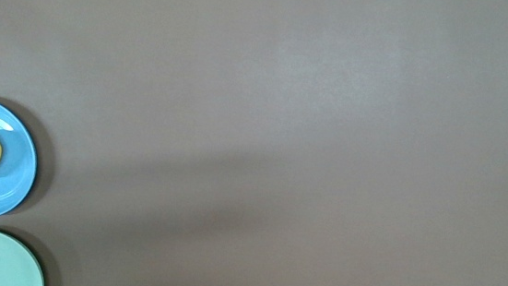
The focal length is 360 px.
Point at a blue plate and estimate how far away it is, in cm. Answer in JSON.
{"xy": [5, 187], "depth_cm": 58.3}
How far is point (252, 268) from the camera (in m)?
0.62
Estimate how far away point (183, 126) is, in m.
0.58
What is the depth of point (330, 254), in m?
0.61
